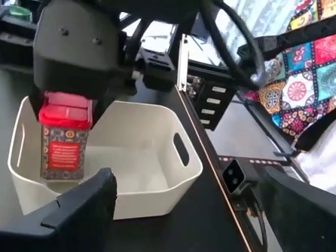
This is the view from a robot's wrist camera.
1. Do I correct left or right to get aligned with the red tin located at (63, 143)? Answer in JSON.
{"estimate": "left"}
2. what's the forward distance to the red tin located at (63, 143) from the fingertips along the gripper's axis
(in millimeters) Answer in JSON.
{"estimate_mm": 132}
